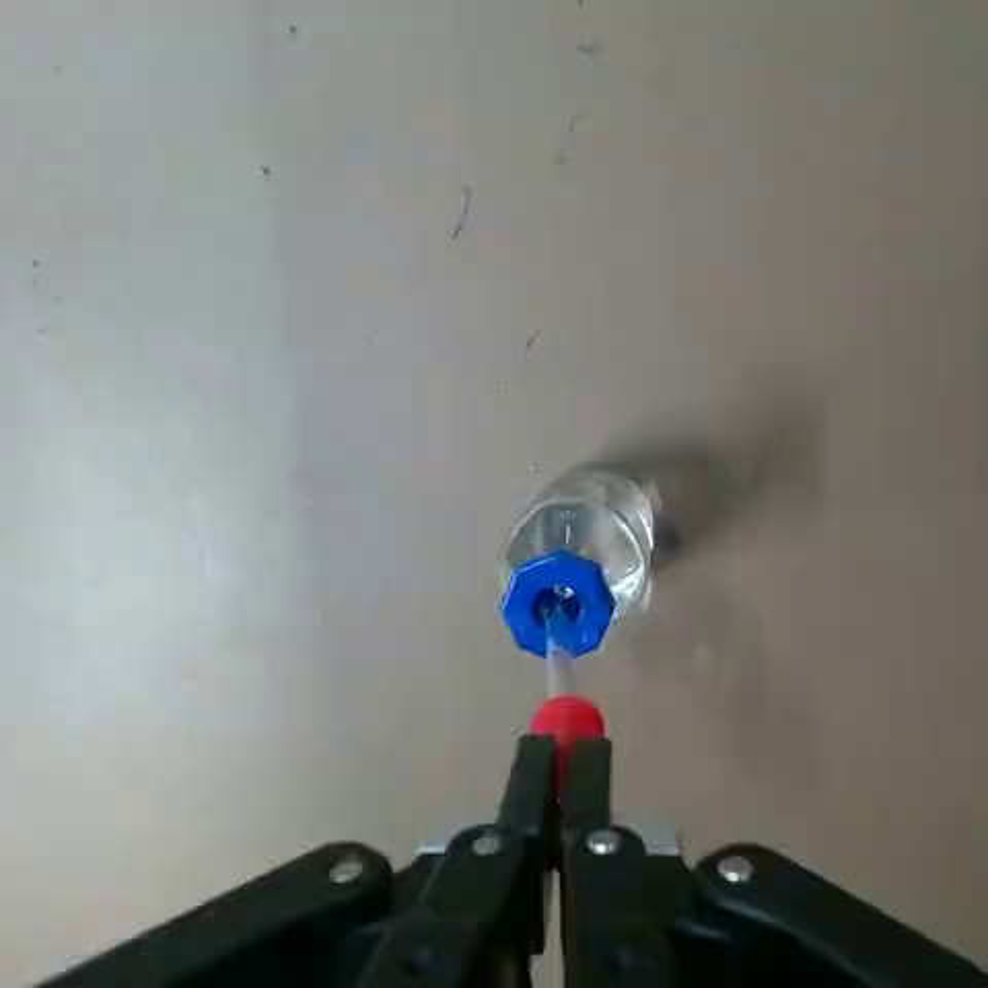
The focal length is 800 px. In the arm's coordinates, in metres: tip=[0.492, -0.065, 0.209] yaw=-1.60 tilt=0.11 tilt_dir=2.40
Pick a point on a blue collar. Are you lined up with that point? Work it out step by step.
Blue collar: at (554, 602)
Spot straight below the gripper: (609, 605)
Error right in the picture ≈ -0.018 m
Error up in the picture ≈ -0.002 m
Picture right, in the arm's axes = (cos(yaw), sin(yaw)) = (cos(-1.60), sin(-1.60)) = (-0.029, -1.000)
Picture up, in the arm's axes = (-sin(yaw), cos(yaw)) = (1.000, -0.029)
Move = error right × picture right + error up × picture up = -0.018 × (-0.029, -1.000) + (-0.002) × (1.000, -0.029) = (-0.001, 0.018) m
New position = tip + move = (0.492, -0.065) + (-0.001, 0.018) = (0.491, -0.047) m
Distance to move = √((-0.001)² + 0.018²) = 0.018 m
Lined up (within 0.02 m)? 0.018 < 0.02, so yes
